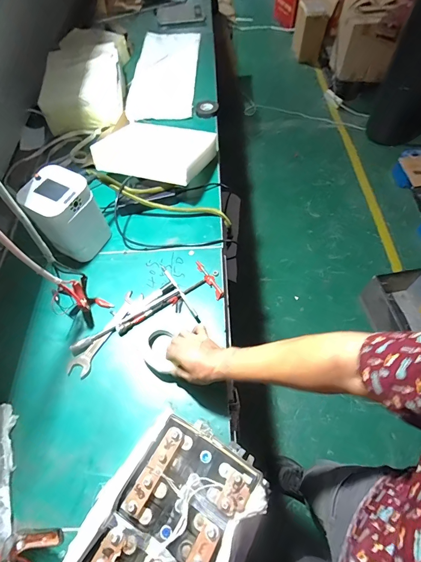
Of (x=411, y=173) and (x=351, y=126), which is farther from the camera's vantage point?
(x=351, y=126)

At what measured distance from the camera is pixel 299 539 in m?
1.091

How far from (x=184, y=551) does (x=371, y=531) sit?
23.1cm

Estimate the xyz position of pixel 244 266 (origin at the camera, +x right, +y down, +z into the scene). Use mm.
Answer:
(180, -75, 1678)

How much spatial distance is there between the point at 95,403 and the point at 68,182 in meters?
0.491

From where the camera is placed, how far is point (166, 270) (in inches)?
32.51

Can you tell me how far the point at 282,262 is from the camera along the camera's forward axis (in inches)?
68.96

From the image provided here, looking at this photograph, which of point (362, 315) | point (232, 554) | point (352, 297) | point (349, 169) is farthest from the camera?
point (349, 169)

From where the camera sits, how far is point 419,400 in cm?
29.5

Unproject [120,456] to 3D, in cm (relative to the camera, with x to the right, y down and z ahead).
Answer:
(-17.8, 34.5, 63.3)

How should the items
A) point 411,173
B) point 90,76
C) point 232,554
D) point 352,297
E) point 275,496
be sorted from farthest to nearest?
point 411,173, point 352,297, point 275,496, point 90,76, point 232,554

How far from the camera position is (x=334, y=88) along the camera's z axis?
2362 mm

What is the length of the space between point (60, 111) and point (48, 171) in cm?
44.2

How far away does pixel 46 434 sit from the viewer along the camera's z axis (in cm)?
65.8

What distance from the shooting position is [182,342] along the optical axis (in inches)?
25.15

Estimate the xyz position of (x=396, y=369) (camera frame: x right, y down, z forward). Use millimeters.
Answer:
(185, 88, 320)

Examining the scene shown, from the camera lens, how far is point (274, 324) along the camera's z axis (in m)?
1.560

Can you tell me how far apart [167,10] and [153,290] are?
1.430 m

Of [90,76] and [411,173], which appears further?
[411,173]

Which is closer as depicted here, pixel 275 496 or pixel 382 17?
pixel 275 496

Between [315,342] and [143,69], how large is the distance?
4.522ft

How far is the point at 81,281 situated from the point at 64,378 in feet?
0.711

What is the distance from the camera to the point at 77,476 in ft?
2.022
